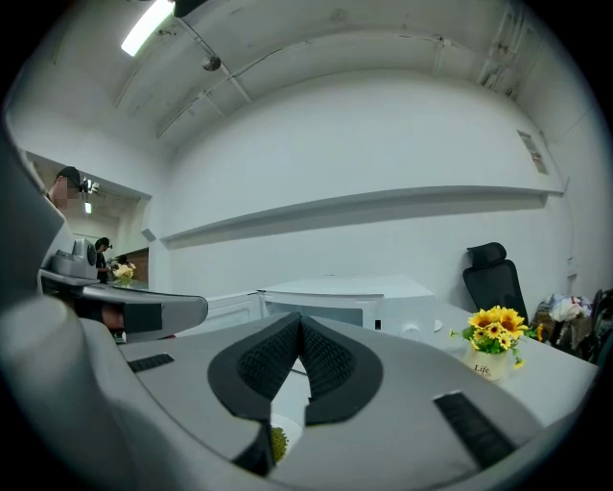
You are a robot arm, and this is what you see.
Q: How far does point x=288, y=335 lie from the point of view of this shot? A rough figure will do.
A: Approximately 0.08m.
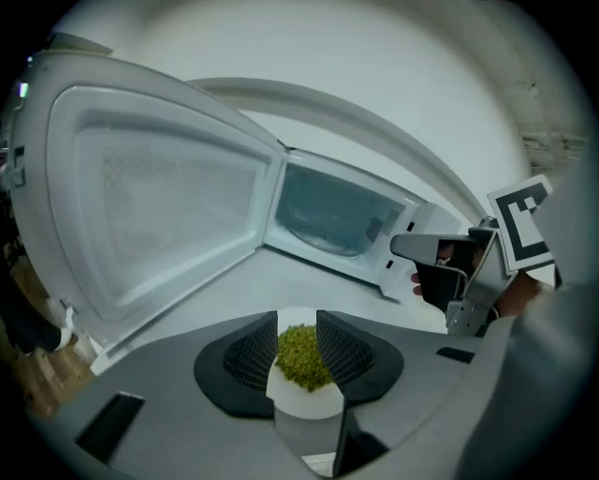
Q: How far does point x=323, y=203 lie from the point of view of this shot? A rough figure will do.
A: Approximately 0.55m.
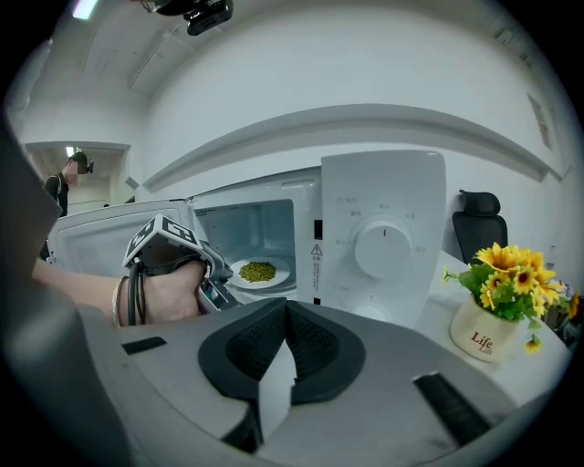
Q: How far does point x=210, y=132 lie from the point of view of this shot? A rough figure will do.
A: Approximately 0.81m.
